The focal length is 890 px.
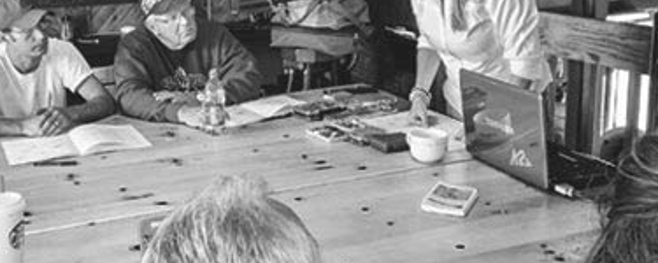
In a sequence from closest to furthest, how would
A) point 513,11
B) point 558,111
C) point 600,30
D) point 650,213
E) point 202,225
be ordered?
1. point 202,225
2. point 650,213
3. point 513,11
4. point 600,30
5. point 558,111

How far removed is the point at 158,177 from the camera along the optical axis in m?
2.38

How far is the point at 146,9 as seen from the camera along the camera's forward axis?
3.46 metres

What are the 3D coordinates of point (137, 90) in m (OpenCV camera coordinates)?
(-0.69, -0.15, 3.16)

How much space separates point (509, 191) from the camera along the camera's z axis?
226 cm

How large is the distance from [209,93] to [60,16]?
3042 millimetres

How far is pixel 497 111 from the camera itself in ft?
7.80

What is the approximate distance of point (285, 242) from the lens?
40.2 inches

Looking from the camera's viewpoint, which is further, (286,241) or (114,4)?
(114,4)

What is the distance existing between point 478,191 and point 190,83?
152 cm

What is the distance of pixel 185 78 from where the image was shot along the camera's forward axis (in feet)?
11.3

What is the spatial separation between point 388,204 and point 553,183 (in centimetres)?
41

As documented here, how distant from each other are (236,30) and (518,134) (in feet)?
12.1

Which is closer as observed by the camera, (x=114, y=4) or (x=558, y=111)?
(x=114, y=4)

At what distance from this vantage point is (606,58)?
373 cm

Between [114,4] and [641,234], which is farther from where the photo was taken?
[114,4]

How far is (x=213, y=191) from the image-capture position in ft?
3.49

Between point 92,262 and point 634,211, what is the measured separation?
1070mm

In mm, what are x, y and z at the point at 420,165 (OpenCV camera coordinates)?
(246, 93, 2478)

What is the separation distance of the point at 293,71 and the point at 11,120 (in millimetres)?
2591

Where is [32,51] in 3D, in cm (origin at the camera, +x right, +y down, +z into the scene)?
(-110, -30, 321)

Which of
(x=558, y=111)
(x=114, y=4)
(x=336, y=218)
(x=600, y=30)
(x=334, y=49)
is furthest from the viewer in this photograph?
(x=558, y=111)

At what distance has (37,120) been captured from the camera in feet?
9.29
